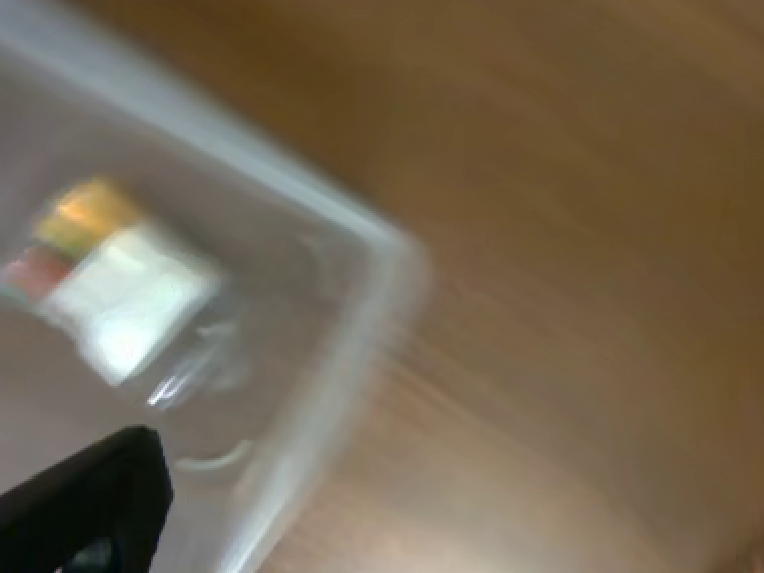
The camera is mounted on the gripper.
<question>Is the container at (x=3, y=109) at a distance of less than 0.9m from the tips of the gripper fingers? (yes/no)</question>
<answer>yes</answer>
